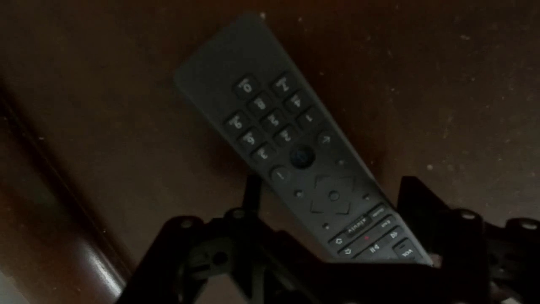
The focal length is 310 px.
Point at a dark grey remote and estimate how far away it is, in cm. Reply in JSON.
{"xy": [241, 80], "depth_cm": 13.0}
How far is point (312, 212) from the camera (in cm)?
15.4
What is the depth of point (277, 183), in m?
0.147
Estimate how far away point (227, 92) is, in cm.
13.1
